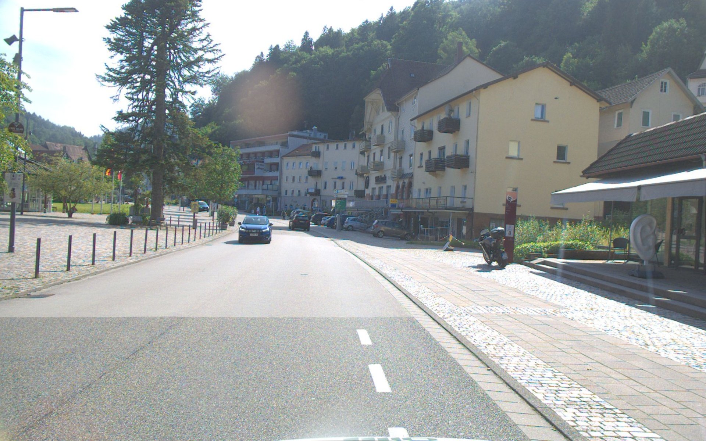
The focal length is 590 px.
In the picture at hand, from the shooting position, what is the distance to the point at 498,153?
4931 cm

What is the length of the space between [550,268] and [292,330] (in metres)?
12.6

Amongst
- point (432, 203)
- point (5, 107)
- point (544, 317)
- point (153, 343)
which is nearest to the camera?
point (153, 343)

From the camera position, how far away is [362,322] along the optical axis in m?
8.99

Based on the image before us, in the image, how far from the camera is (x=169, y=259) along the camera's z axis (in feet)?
68.2

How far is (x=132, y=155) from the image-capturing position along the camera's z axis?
1655 inches

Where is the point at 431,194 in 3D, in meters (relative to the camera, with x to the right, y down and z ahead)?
(7.24, -2.17, 59.39)

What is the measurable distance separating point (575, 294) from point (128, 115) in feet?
118

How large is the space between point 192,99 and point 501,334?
124 ft

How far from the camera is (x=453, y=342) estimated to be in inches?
301

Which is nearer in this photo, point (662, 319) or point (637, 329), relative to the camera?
point (637, 329)

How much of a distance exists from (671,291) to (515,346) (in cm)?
654

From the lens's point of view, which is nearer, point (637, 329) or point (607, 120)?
point (637, 329)

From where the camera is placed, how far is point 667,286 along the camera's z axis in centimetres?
1296

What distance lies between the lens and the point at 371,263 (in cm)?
2104

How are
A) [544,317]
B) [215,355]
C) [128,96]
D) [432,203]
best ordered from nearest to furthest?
[215,355] → [544,317] → [128,96] → [432,203]

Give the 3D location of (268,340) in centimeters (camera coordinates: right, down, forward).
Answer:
(-116, 151, 761)

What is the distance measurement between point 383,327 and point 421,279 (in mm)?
7190

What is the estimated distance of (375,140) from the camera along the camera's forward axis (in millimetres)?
78008

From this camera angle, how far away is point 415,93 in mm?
67102

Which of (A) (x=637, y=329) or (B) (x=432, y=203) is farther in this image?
(B) (x=432, y=203)

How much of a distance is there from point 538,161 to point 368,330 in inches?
1765

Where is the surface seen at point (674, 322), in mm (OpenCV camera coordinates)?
(5289, 1690, 9935)
